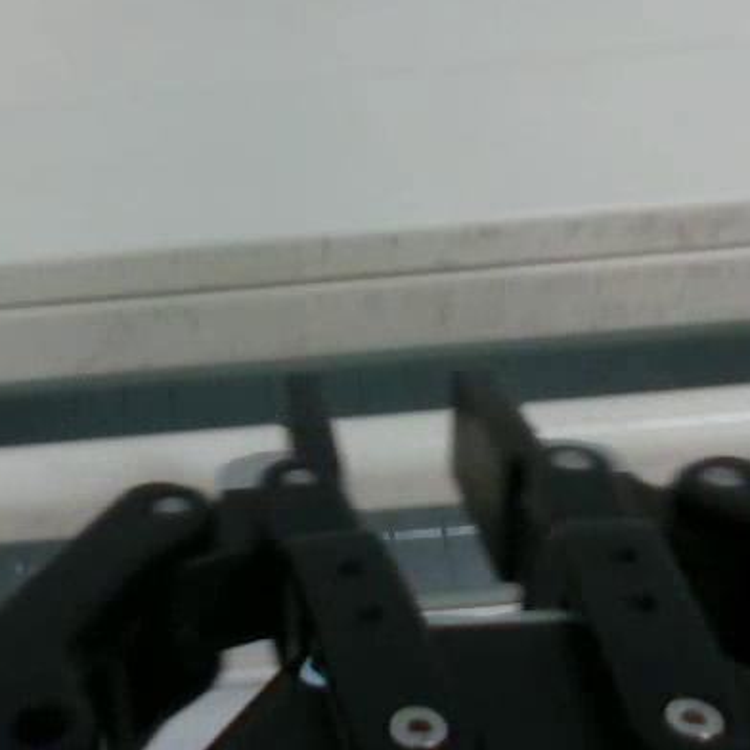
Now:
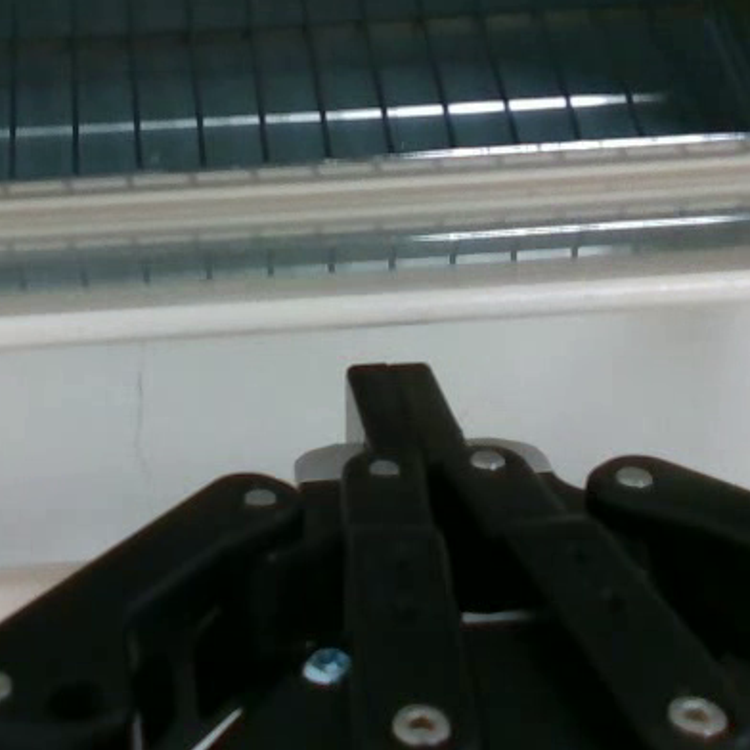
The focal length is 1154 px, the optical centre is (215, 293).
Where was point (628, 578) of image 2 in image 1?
on the gripper
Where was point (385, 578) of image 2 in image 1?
on the gripper
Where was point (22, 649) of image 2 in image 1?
on the gripper
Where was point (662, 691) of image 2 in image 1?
on the gripper
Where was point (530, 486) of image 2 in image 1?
on the gripper
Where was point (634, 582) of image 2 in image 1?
on the gripper
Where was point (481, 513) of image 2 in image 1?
on the gripper
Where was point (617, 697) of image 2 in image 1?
on the gripper
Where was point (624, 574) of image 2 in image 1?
on the gripper
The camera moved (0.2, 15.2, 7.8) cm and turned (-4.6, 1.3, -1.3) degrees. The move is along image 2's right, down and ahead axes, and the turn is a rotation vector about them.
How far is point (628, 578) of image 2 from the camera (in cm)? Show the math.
Match in image 1: it moves with the camera, so can't triangulate
Estimated depth ≈ 11.4 cm
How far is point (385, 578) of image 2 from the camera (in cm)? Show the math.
Match in image 1: it moves with the camera, so can't triangulate
Estimated depth ≈ 11.7 cm
